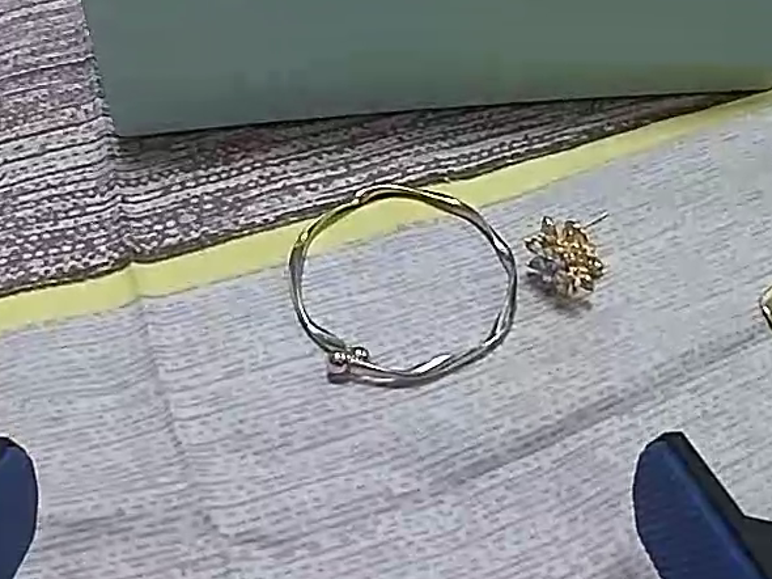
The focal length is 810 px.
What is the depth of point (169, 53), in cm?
19.1
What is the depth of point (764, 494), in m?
0.131
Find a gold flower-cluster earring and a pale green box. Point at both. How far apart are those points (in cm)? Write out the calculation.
Gold flower-cluster earring: at (563, 253), depth ≈ 16.5 cm
Pale green box: at (416, 29), depth ≈ 19.4 cm
Difference across the image ≈ 6.1 cm
Depth difference = 19.4 − 16.5 = 2.9 cm
Straight-line distance = √(difference across the image² + depth difference²) = √(6.1² + 2.9²) = 6.8 cm
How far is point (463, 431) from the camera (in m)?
0.146
